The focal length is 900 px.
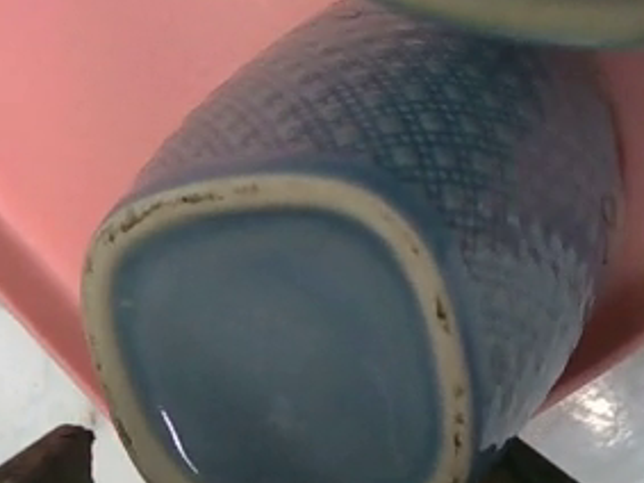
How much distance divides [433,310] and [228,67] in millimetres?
108

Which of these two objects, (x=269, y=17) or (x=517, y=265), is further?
(x=269, y=17)

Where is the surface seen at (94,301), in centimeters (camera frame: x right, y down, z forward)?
(-2.4, 0.6, 9.4)

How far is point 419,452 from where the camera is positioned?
0.09 meters

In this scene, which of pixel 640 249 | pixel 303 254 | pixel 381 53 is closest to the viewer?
pixel 303 254

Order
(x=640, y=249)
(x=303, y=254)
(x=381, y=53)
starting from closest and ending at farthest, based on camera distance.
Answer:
(x=303, y=254)
(x=381, y=53)
(x=640, y=249)

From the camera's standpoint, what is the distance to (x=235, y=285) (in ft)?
0.29

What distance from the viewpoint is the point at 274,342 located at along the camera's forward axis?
89mm

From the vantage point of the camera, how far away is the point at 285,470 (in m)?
0.09

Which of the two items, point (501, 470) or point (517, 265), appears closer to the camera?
point (517, 265)

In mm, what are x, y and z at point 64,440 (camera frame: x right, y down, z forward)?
(-39, 30, 131)

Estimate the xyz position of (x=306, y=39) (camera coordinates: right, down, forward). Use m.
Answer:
(-0.002, -0.025, 0.116)

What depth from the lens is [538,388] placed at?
10.5 cm

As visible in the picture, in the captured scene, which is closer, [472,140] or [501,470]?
[472,140]

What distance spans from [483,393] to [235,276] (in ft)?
0.09

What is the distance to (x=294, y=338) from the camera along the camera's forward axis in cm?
8.8

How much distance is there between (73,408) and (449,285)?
0.532 feet

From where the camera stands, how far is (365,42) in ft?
0.36

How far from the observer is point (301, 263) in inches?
3.37

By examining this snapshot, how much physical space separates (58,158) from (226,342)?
0.397 ft

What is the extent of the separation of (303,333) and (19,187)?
0.14m

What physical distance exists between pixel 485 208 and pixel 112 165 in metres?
0.12

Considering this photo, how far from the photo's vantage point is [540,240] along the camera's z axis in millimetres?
101
